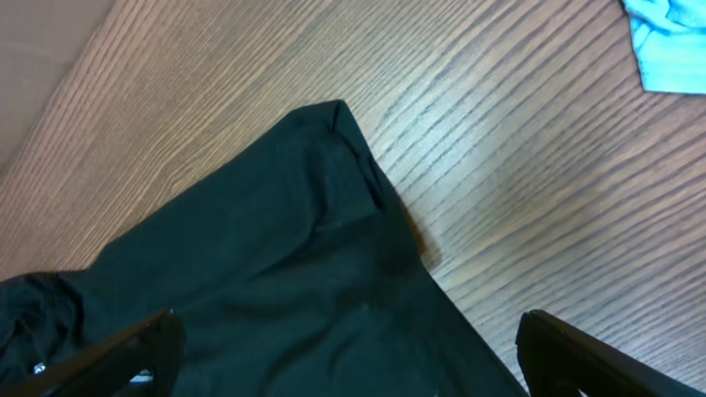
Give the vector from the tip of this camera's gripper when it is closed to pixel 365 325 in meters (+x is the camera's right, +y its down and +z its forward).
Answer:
(0.013, 0.065, 0.183)

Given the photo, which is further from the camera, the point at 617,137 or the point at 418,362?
the point at 418,362

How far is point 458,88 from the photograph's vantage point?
24.4cm

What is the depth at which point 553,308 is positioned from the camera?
0.236 metres

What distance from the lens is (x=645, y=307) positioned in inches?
8.61

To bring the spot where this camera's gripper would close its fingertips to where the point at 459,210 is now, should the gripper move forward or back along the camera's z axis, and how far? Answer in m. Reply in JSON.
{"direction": "forward", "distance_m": 0.155}

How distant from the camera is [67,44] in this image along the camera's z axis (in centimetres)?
34.1

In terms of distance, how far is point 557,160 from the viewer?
228 millimetres

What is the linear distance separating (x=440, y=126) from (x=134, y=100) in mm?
286

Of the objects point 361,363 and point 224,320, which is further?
point 224,320

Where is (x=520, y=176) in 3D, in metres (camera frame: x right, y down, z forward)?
(0.113, -0.013, 0.236)

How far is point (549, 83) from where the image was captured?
0.740 feet

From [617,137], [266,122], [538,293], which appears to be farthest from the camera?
[266,122]

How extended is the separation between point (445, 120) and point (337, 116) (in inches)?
3.15

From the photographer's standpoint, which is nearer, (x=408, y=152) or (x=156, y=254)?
(x=408, y=152)

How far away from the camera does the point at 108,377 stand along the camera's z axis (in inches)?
2.63

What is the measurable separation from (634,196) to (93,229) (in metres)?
0.469

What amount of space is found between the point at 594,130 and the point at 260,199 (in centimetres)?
24.3

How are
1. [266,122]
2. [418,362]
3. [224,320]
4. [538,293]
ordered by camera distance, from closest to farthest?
1. [538,293]
2. [418,362]
3. [266,122]
4. [224,320]

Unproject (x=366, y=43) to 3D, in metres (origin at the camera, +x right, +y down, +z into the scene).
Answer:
(0.012, -0.112, 0.261)

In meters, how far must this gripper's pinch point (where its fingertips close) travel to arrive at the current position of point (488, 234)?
0.178

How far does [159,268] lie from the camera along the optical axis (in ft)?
1.117

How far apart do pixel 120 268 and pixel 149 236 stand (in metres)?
0.053

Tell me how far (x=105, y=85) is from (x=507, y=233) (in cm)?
38.7

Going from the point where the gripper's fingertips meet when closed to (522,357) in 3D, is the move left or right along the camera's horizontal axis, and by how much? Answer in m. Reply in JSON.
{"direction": "right", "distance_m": 0.046}

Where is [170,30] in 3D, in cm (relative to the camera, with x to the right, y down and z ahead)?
(-16.0, -14.9, 31.7)

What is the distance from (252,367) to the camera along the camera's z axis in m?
0.315
